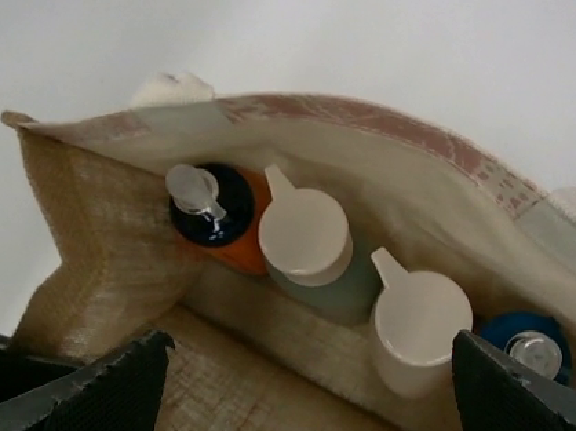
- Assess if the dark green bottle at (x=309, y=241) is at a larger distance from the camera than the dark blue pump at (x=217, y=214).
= No
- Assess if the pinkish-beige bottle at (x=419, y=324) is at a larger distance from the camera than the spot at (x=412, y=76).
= No
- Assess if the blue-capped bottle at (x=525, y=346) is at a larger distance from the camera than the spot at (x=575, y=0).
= No
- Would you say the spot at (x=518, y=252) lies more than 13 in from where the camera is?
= No
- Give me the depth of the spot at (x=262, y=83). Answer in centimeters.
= 52.6
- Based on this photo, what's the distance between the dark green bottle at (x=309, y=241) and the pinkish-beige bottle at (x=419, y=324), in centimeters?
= 7.1
